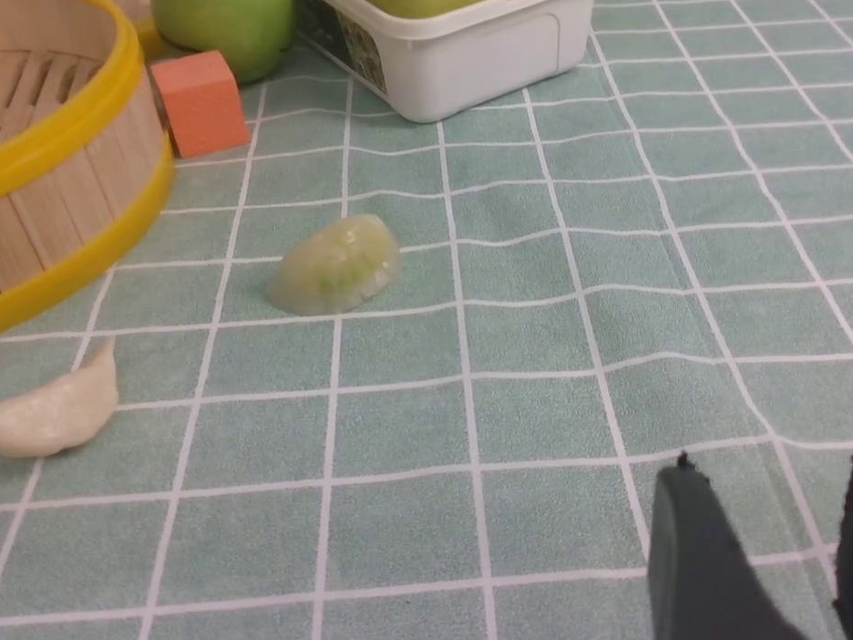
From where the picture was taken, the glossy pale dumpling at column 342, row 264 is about 12.5 inches away.
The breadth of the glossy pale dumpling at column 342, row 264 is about 1.3 inches.
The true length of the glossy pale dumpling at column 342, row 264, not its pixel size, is 2.1 inches.
